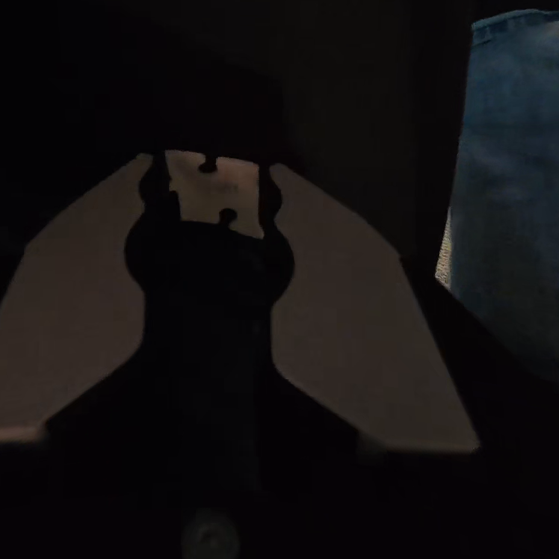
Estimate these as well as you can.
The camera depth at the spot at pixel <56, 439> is 6.3 centimeters.
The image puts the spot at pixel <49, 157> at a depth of 12.1 centimeters.
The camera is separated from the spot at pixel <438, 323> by 8.6 centimeters.
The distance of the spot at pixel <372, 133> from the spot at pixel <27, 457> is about 12.7 centimeters.
